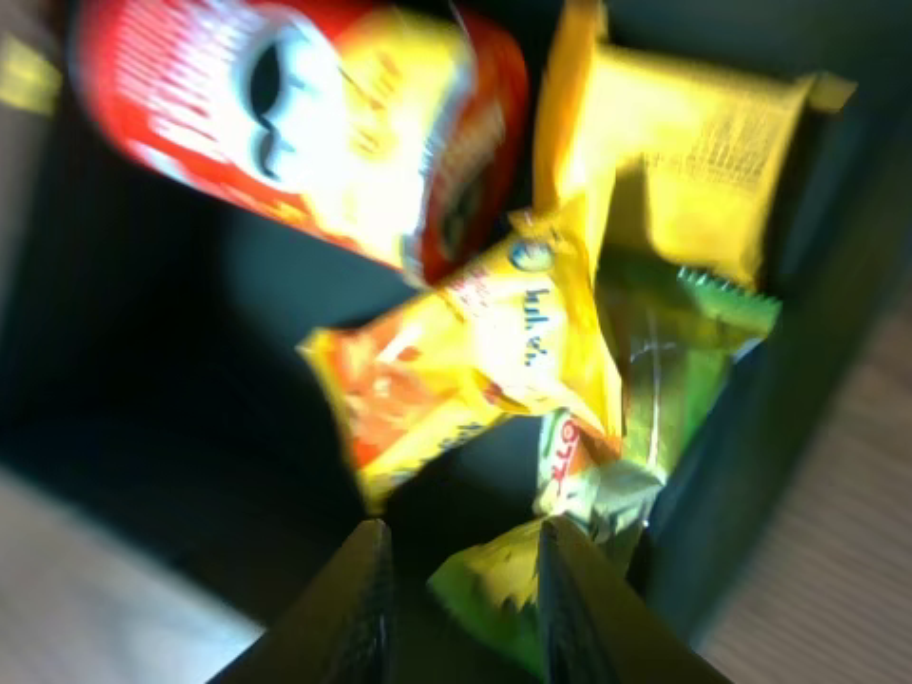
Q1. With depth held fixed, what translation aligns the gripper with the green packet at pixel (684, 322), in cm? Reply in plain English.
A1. Jog 6.3cm to the right and 0.4cm up.

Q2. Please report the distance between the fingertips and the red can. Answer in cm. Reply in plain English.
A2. approx 10.2cm

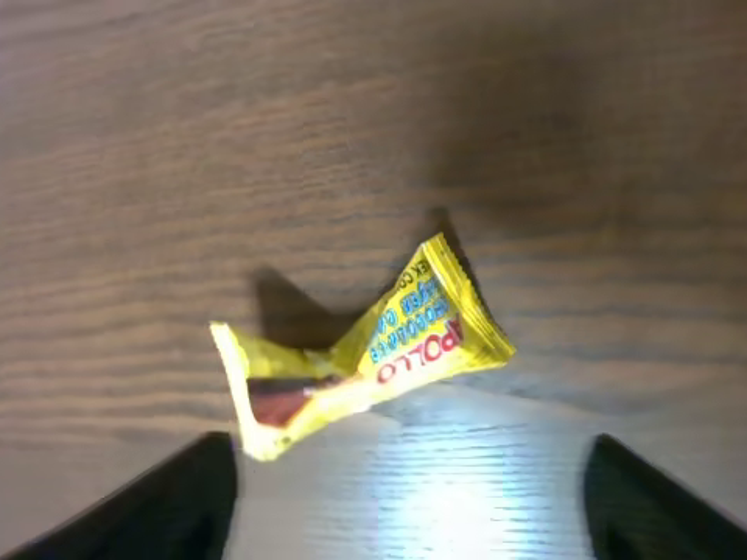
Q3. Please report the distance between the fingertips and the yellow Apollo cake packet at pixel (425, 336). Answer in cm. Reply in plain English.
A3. approx 7.9cm

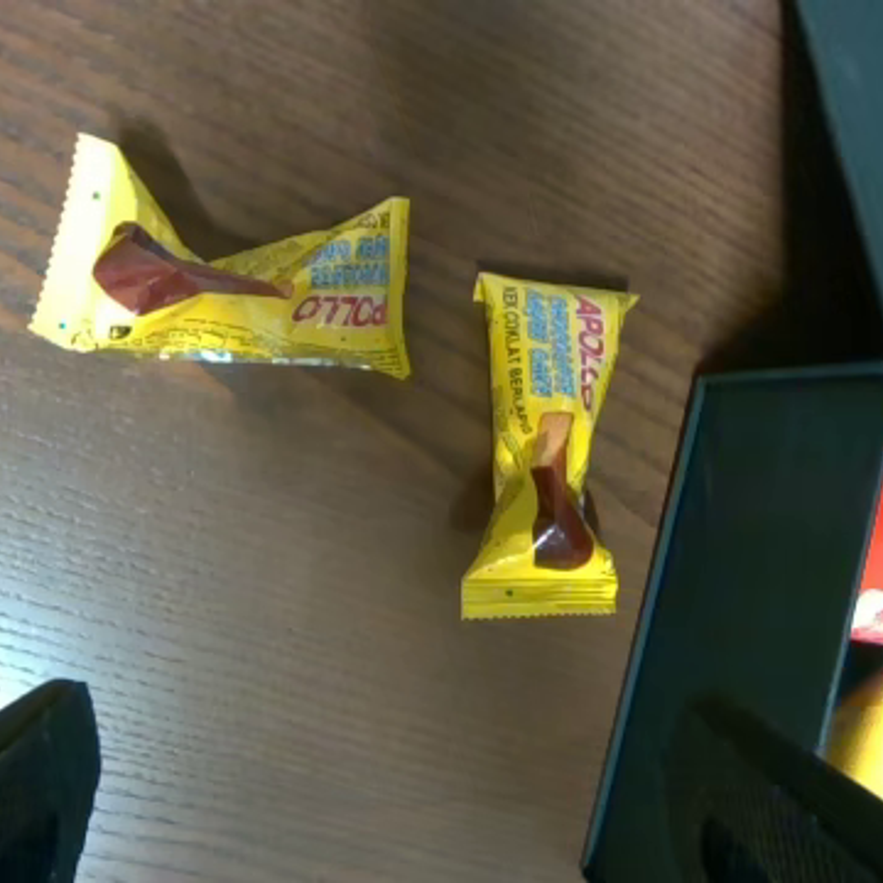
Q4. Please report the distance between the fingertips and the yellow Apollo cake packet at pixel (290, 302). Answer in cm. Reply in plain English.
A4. approx 13.6cm

